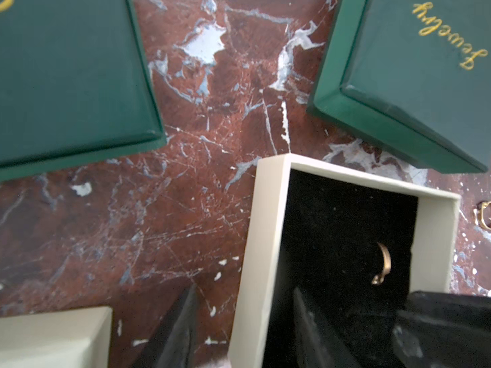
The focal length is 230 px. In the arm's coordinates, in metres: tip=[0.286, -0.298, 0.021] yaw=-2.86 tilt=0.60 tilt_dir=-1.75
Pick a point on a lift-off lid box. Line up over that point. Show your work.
Lift-off lid box: pixel (269, 236)
Spot straight below the gripper: (247, 300)
Gap right in the image ≈ 0.003 m
Gap up in the image ≈ 0.028 m
Image right, in the arm's axes = (cos(yaw), sin(yaw)) = (cos(-2.86), sin(-2.86)) = (-0.961, -0.278)
Image up, in the arm's axes = (-sin(yaw), cos(yaw)) = (0.278, -0.961)
Move = gap right × image right + gap up × image up = 0.003 × (-0.961, -0.278) + 0.028 × (0.278, -0.961) = (0.005, -0.028) m
Goal = tip + move = (0.286, -0.298) + (0.005, -0.028) = (0.291, -0.326) m
Length of the move = √(0.005² + (-0.028)²) = 0.028 m
Lined up already (within 0.02 m)? 0.028 ≥ 0.02, so no
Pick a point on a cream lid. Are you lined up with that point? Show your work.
Cream lid: pixel (14, 341)
Spot straight below the gripper: (247, 300)
Gap right in the image ≈ -0.077 m
Gap up in the image ≈ -0.002 m
Image right, in the arm's axes = (cos(yaw), sin(yaw)) = (cos(-2.86), sin(-2.86)) = (-0.961, -0.278)
Image up, in the arm's axes = (-sin(yaw), cos(yaw)) = (0.278, -0.961)
Move = gap right × image right + gap up × image up = -0.077 × (-0.961, -0.278) + (-0.002) × (0.278, -0.961) = (0.073, 0.023) m
Goal = tip + move = (0.286, -0.298) + (0.073, 0.023) = (0.359, -0.275) m
Length of the move = √(0.073² + 0.023²) = 0.077 m
Lined up (within 0.02 m)? 0.077 ≥ 0.02, so no
